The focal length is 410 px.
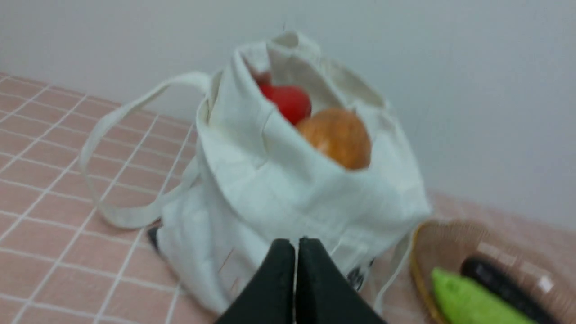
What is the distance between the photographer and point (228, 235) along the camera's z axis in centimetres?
25.0

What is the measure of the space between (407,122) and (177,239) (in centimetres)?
39.6

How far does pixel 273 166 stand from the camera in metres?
0.238

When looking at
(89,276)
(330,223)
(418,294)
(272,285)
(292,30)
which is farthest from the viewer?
(292,30)

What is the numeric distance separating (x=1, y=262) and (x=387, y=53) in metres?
0.455

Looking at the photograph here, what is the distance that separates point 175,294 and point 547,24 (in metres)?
0.535

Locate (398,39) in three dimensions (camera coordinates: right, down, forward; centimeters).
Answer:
(13.7, -16.0, 51.1)

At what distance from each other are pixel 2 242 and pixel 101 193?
91 millimetres

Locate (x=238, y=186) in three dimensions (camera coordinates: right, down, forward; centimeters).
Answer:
(-3.1, 1.1, 24.1)

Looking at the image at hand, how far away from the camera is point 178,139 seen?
0.496 m

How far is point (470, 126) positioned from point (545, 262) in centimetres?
20.3

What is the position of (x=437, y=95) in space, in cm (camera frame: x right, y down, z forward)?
(20.1, -9.8, 55.7)

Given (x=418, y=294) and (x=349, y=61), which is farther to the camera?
(x=349, y=61)

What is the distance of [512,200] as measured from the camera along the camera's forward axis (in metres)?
0.672

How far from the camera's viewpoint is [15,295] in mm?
268

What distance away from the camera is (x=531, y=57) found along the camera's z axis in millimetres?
535

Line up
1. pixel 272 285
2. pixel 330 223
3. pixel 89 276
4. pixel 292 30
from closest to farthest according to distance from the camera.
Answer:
pixel 272 285
pixel 330 223
pixel 89 276
pixel 292 30

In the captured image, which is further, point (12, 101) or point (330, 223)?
point (12, 101)

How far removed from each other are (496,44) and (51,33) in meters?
0.547

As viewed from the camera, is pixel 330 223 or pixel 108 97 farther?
pixel 108 97

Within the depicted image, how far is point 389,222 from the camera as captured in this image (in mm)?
239

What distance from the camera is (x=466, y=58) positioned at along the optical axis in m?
0.531

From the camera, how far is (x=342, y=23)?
0.497 meters
